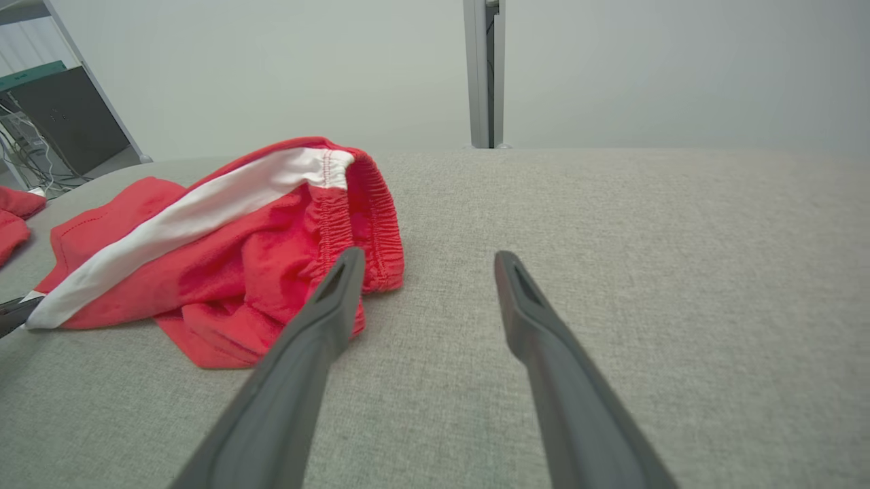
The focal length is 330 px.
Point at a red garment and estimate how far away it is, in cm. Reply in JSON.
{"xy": [206, 257], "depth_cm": 18.5}
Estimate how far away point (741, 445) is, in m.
0.123
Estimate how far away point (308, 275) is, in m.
0.178
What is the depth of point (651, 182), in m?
0.278
